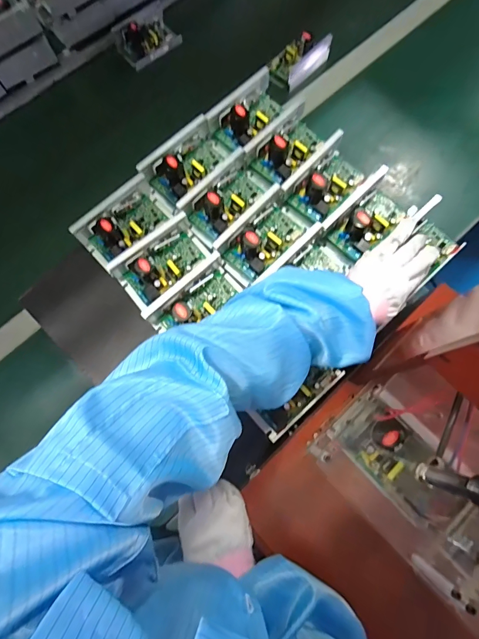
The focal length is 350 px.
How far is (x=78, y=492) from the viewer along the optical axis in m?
0.179

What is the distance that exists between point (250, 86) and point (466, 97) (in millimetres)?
484

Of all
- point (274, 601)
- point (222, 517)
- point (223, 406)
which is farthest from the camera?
point (222, 517)

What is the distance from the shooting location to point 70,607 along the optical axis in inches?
5.84

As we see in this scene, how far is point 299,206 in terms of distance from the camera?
52.2 cm

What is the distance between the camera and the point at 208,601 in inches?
9.62

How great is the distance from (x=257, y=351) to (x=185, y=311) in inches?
6.53

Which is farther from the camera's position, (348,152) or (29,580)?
(348,152)

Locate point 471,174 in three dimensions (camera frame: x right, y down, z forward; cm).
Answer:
(47.0, -29.4, 70.9)

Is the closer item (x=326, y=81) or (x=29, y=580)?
(x=29, y=580)

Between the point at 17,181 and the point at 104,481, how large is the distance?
35.00 inches

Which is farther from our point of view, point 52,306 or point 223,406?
point 52,306

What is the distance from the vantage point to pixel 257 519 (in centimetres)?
40.4

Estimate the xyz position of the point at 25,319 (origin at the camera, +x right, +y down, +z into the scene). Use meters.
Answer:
(-0.384, -0.001, 0.629)

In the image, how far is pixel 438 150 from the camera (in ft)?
2.355

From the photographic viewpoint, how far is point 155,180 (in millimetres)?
531

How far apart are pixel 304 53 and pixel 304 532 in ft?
2.867

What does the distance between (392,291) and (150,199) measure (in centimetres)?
37.4

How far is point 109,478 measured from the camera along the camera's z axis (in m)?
0.193

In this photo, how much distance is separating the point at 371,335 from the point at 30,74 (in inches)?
35.69

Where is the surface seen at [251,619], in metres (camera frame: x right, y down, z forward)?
(0.009, 0.217, 0.253)

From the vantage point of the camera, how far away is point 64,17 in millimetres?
730

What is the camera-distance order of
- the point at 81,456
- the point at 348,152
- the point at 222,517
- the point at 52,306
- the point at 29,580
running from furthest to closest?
the point at 348,152 → the point at 52,306 → the point at 222,517 → the point at 81,456 → the point at 29,580
